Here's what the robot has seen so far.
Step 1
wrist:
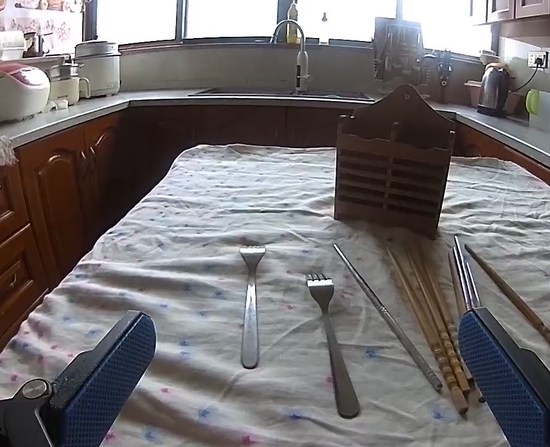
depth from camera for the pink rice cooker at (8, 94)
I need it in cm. ~99.8cm
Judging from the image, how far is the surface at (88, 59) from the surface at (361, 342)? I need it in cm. ~190.1cm
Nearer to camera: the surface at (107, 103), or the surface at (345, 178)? the surface at (345, 178)
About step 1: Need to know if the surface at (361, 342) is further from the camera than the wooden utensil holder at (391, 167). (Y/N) N
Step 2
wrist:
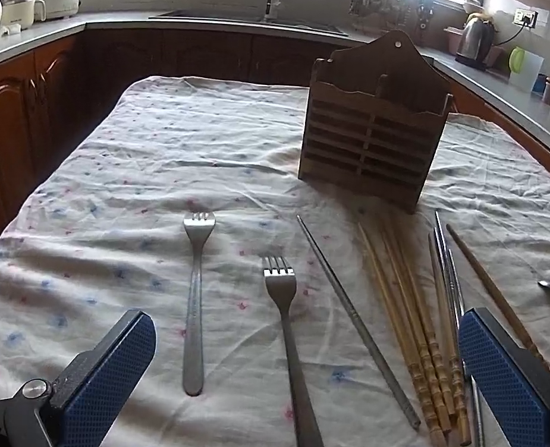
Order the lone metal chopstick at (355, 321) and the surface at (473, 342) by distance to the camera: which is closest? the surface at (473, 342)
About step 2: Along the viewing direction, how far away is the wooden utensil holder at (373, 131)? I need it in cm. ~36.5cm
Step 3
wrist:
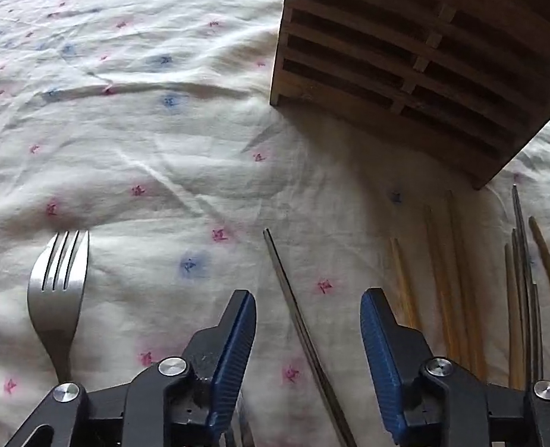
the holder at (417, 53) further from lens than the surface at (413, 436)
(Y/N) Y
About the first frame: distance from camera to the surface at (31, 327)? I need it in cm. ~26.9cm
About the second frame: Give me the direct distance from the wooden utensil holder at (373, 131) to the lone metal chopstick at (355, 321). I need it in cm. ~20.4cm
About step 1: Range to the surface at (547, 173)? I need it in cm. ~73.2cm
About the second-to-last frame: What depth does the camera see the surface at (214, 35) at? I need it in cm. ~124.4cm
